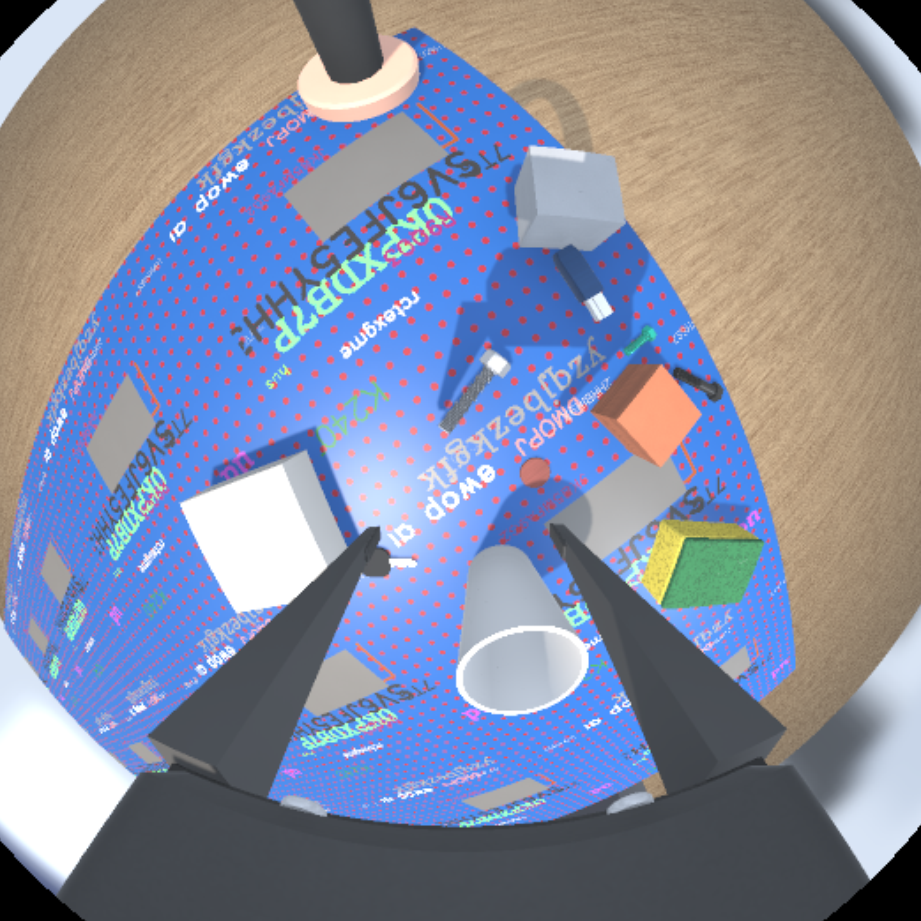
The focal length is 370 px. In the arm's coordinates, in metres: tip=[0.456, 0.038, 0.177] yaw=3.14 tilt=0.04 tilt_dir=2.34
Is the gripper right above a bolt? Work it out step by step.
Bolt: pixel (490, 368)
Spot straight below the gripper: (459, 467)
Offset right in the picture: about 0.019 m
Offset up in the picture: about 0.062 m
Picture right, in the arm's axes = (cos(yaw), sin(yaw)) = (cos(3.14), sin(3.14)) = (-1.000, 0.002)
Picture up, in the arm's axes = (-sin(yaw), cos(yaw)) = (-0.002, -1.000)
Move = offset right * picture right + offset up * picture up = 0.019 * (-1.000, 0.002) + 0.062 * (-0.002, -1.000) = (-0.019, -0.062) m
Target = tip + move = (0.456, 0.038) + (-0.019, -0.062) = (0.437, -0.024) m
Length of the move = sqrt((-0.019)^2 + (-0.062)^2) = 0.065 m
Lined up (within 0.02 m)? 0.065 >= 0.02, so no
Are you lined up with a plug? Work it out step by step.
Plug: pixel (582, 281)
Spot straight below the gripper: (459, 467)
Offset right in the picture: about 0.077 m
Offset up in the picture: about 0.116 m
Picture right, in the arm's axes = (cos(yaw), sin(yaw)) = (cos(3.14), sin(3.14)) = (-1.000, 0.002)
Picture up, in the arm's axes = (-sin(yaw), cos(yaw)) = (-0.002, -1.000)
Move = offset right * picture right + offset up * picture up = 0.077 * (-1.000, 0.002) + 0.116 * (-0.002, -1.000) = (-0.077, -0.116) m
Target = tip + move = (0.456, 0.038) + (-0.077, -0.116) = (0.379, -0.078) m
Length of the move = sqrt((-0.077)^2 + (-0.116)^2) = 0.139 m
Lined up (within 0.02 m)? 0.139 >= 0.02, so no
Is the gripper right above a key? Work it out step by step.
Key: pixel (384, 563)
Spot straight below the gripper: (459, 467)
Offset right in the picture: about -0.055 m
Offset up in the picture: about -0.067 m
Picture right, in the arm's axes = (cos(yaw), sin(yaw)) = (cos(3.14), sin(3.14)) = (-1.000, 0.002)
Picture up, in the arm's axes = (-sin(yaw), cos(yaw)) = (-0.002, -1.000)
Move = offset right * picture right + offset up * picture up = -0.055 * (-1.000, 0.002) + (-0.067) * (-0.002, -1.000) = (0.055, 0.067) m
Target = tip + move = (0.456, 0.038) + (0.055, 0.067) = (0.511, 0.105) m
Length of the move = sqrt(0.055^2 + 0.067^2) = 0.087 m
Lined up (within 0.02 m)? 0.087 >= 0.02, so no
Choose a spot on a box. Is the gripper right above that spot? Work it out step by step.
Box: pixel (266, 532)
Spot straight below the gripper: (459, 467)
Offset right in the picture: about -0.120 m
Offset up in the picture: about -0.028 m
Picture right, in the arm's axes = (cos(yaw), sin(yaw)) = (cos(3.14), sin(3.14)) = (-1.000, 0.002)
Picture up, in the arm's axes = (-sin(yaw), cos(yaw)) = (-0.002, -1.000)
Move = offset right * picture right + offset up * picture up = -0.120 * (-1.000, 0.002) + (-0.028) * (-0.002, -1.000) = (0.120, 0.028) m
Target = tip + move = (0.456, 0.038) + (0.120, 0.028) = (0.576, 0.066) m
Length of the move = sqrt(0.120^2 + 0.028^2) = 0.123 m
Lined up (within 0.02 m)? 0.123 >= 0.02, so no
